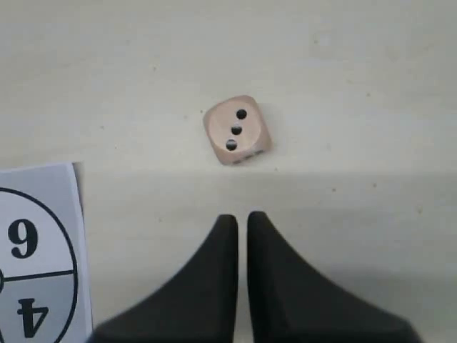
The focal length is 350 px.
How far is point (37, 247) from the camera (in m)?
0.213
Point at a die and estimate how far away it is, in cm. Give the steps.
Location: (235, 126)
Edge pixels: (224, 100), (248, 157)
Size in pixels = √((248 - 224)² + (157 - 100)²) = 62 px
Physical size ≈ 3.0 cm
Distance from the camera = focal length · physical size / size in pixels = 350 · 3.0 / 62 = 16.9 cm
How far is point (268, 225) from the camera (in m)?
0.105
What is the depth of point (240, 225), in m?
0.197
